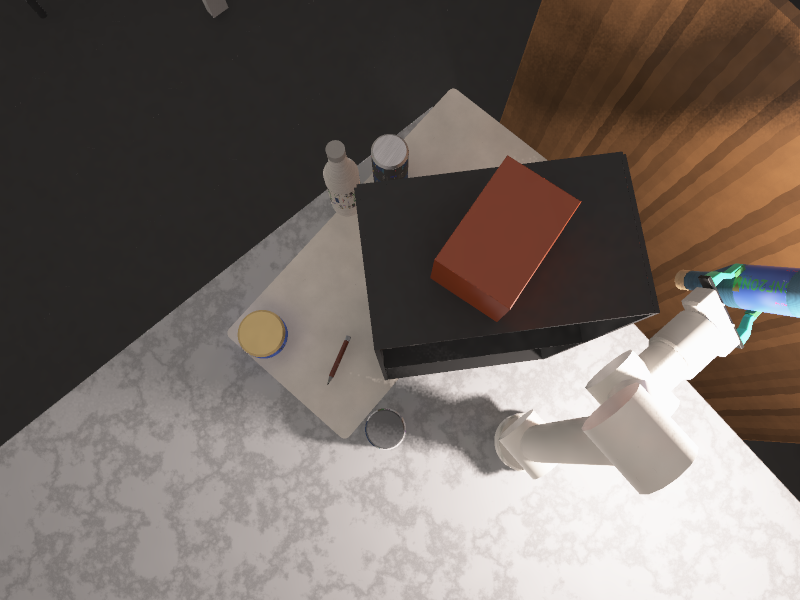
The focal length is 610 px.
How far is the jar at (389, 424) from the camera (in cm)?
97.6
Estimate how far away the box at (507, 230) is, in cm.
57.2
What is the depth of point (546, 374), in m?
1.108
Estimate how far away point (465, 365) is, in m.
1.103
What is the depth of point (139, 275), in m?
1.985
